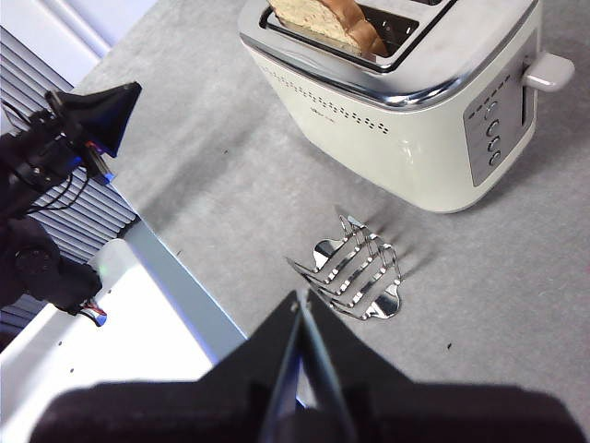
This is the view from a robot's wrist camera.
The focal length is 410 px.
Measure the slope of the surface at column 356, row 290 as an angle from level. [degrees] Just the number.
1
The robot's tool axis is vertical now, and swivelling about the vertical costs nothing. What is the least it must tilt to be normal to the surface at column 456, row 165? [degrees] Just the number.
89
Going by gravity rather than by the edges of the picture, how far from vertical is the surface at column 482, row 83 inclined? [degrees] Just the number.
3
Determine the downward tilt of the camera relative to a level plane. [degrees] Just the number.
54
